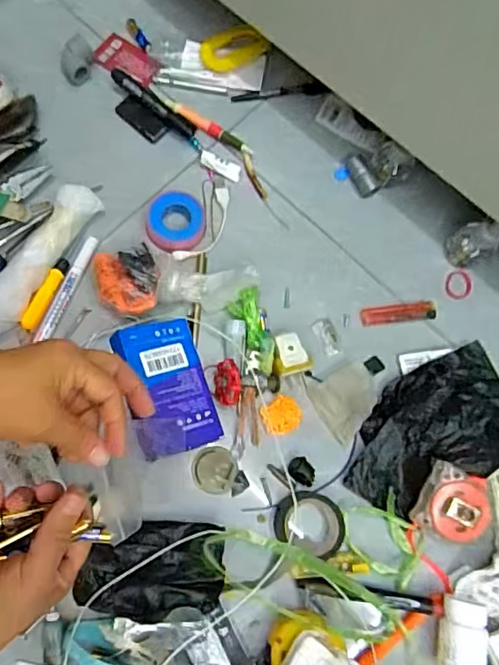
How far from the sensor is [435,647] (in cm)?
55.2

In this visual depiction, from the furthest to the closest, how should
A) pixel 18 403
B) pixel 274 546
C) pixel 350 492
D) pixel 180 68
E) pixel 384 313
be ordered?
pixel 180 68 > pixel 384 313 > pixel 350 492 > pixel 274 546 > pixel 18 403

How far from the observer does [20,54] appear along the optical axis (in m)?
0.660

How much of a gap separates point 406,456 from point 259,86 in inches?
19.51

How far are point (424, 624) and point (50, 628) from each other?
370mm

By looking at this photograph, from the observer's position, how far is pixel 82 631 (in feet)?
1.574

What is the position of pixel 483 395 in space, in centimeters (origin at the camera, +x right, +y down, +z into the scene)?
(24.1, 6.7, 61.4)

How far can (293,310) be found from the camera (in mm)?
625

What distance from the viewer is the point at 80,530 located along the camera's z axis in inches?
13.21

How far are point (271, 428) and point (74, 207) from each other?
340 mm

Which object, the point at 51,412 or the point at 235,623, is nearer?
the point at 51,412

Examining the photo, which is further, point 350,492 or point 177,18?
point 177,18

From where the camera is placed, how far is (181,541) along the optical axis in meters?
0.490

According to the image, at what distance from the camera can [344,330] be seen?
62.7 cm

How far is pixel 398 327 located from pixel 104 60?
1.731ft

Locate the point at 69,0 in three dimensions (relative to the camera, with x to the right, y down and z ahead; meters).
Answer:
(-0.269, -0.488, 0.718)

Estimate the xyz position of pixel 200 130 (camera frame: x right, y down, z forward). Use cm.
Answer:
(-7.1, -26.2, 66.2)

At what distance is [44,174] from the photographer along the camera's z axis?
0.591 meters

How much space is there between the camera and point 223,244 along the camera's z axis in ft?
2.064

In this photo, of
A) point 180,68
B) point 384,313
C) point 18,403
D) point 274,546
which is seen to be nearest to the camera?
point 18,403

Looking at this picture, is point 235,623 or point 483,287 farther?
point 483,287

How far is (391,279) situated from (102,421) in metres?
0.435

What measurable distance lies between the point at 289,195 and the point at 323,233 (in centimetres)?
6.4
